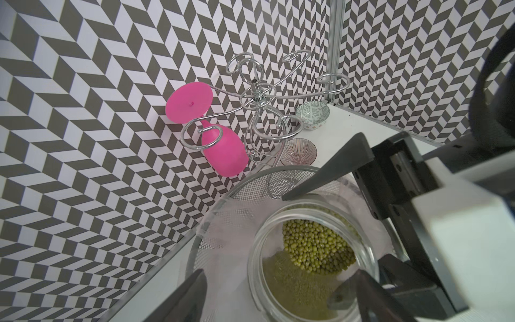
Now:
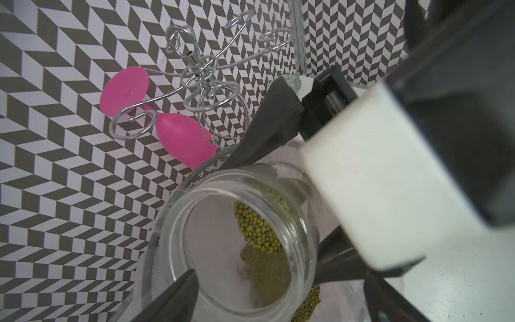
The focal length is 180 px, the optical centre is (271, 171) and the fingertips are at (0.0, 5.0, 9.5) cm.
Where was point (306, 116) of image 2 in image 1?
[369, 164]
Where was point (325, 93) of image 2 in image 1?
[393, 151]
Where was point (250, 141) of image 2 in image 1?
[323, 180]
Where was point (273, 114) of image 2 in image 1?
[351, 161]
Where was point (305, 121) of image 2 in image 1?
[365, 166]
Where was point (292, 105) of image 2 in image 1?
[368, 158]
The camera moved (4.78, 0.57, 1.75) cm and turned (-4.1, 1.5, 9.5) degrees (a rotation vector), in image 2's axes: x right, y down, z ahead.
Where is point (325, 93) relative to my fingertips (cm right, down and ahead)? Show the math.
Match in image 1: (393, 151)
Lens distortion: small
Corrected for the turn = (393, 151) rotated by (4.1, -1.5, -9.5) degrees = (382, 119)
Disparity in x = 382 - 325 = 57 px
Pixels from centre = 382 - 271 = 111 px
Depth = (focal length × move right - pixels from centre × move ahead) / disparity = (180 × 4.78 - 111 × 1.75) / 57 = (860.4 - 194.25) / 57 = 666.15 / 57 = 11.7 cm
Right of the camera ≈ 3.5 cm
Down from the camera ≈ -4.7 cm
Offset = (right, down, depth) - fingertips = (3.5, -4.7, 11.7) - (0.0, 5.0, 9.5) = (3.5, -9.7, 2.2) cm
Between the fingers? no
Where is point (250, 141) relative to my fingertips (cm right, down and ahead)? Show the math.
Match in image 1: (323, 180)
Lens distortion: small
Corrected for the turn = (323, 180) rotated by (4.1, -1.5, -9.5) degrees = (318, 159)
Disparity in x = 318 - 250 = 68 px
Pixels from centre = 318 - 271 = 47 px
Depth = (focal length × move right - pixels from centre × move ahead) / disparity = (180 × 4.78 - 47 × 1.75) / 68 = (860.4 - 82.25) / 68 = 778.15 / 68 = 11.4 cm
Right of the camera = (x - centre x) × depth / focal length = (250 - 271) × 11.4 / 180 = -1.3 cm
Down from the camera = (y - centre y) × depth / focal length = (141 - 171) × 11.4 / 180 = -1.9 cm
Offset = (right, down, depth) - fingertips = (-1.3, -1.9, 11.4) - (0.0, 5.0, 9.5) = (-1.3, -6.9, 1.9) cm
Between the fingers? no
